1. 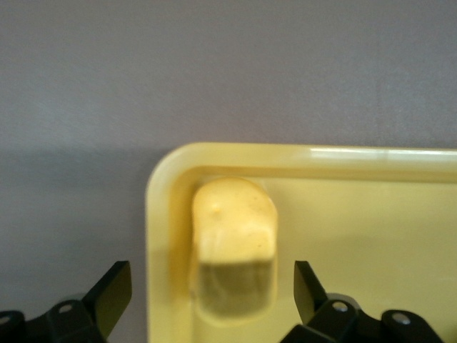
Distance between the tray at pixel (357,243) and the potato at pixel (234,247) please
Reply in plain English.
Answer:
That's roughly 0.093 meters.
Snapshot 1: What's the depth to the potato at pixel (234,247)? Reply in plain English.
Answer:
Maybe 0.173 meters.
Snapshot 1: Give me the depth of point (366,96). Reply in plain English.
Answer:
Looks like 0.192 meters.
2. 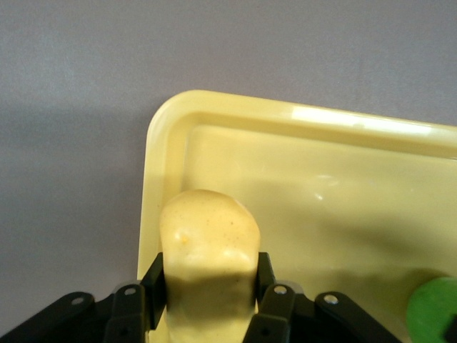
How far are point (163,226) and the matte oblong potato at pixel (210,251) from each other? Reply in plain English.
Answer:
Just about 0.027 meters.
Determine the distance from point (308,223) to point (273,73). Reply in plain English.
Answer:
That's roughly 0.125 meters.
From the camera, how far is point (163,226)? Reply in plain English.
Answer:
Its depth is about 0.132 meters.
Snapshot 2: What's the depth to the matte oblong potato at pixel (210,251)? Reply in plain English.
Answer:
Around 0.120 meters.
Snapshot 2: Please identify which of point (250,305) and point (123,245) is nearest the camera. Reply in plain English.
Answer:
Point (250,305) is in front.
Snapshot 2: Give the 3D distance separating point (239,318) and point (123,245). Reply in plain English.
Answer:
Around 0.150 meters, point to point.
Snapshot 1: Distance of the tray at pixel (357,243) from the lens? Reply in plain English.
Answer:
Maybe 0.200 meters.
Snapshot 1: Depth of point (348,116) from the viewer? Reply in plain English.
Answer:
Maybe 0.194 meters.
